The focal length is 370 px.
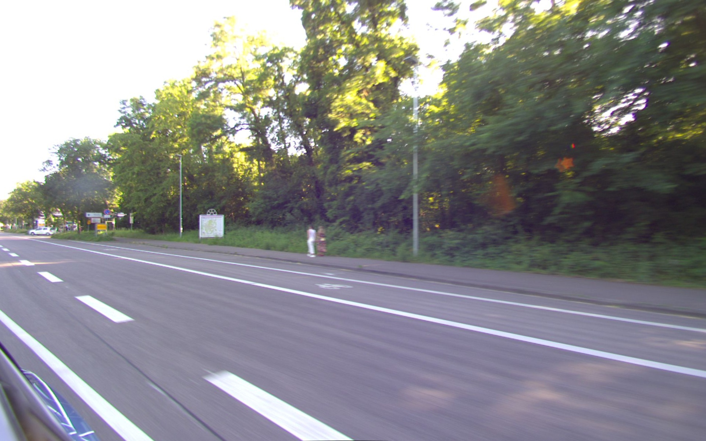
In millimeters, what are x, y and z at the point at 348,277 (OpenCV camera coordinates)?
(27, 1861, 12080)

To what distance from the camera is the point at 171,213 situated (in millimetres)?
40261

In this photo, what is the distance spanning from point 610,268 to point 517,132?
15.4 feet

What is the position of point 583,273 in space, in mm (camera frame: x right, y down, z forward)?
(7360, 1666, 11462)

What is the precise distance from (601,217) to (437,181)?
610 centimetres

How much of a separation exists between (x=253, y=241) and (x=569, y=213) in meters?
20.6

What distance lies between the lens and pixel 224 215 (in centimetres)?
3827

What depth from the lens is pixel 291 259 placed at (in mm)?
17708

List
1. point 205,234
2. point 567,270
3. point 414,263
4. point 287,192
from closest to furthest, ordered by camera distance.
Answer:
point 567,270
point 414,263
point 287,192
point 205,234

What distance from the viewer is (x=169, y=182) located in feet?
130

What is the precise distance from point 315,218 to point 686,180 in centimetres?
2353

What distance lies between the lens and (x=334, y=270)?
14.1 meters

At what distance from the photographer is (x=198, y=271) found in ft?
42.5

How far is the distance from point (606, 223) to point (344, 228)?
1527 centimetres

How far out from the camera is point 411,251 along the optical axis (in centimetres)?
1673

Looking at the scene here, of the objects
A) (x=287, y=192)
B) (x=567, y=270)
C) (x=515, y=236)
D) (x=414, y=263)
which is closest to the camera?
(x=567, y=270)

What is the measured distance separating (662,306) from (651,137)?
13.1 metres

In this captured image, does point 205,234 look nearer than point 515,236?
No

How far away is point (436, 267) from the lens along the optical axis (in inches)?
547

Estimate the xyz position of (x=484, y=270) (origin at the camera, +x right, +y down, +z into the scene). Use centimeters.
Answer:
(474, 173, 1268)

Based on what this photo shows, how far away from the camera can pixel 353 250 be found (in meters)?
19.0

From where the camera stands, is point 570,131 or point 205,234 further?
point 205,234

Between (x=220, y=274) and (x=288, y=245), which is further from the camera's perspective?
(x=288, y=245)
